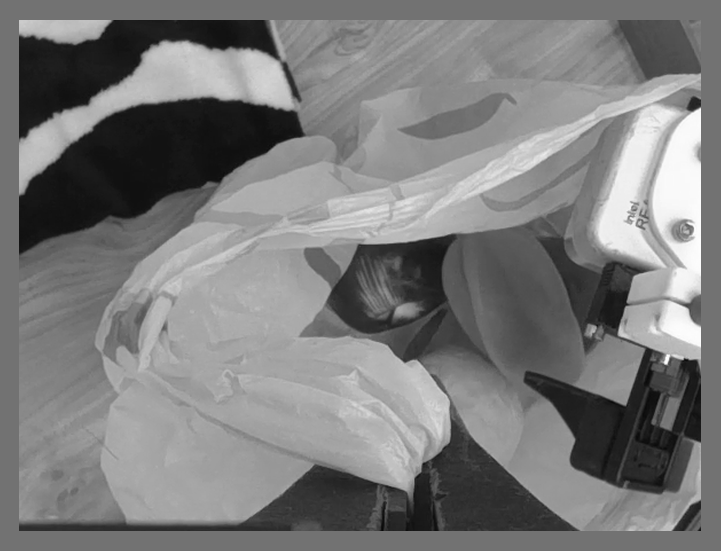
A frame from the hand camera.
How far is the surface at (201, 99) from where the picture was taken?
38.0 cm

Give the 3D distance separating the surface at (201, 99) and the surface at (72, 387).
15.7 cm

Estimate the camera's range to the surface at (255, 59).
38.4 cm

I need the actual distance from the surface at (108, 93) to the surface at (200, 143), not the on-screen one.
4.8 cm

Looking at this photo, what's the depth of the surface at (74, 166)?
35.8 cm

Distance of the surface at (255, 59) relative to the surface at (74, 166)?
10.2 cm

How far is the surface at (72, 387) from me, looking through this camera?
37.7 cm

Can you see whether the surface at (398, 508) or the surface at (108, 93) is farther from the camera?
the surface at (108, 93)

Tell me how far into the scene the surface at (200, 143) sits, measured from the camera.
37.9 cm

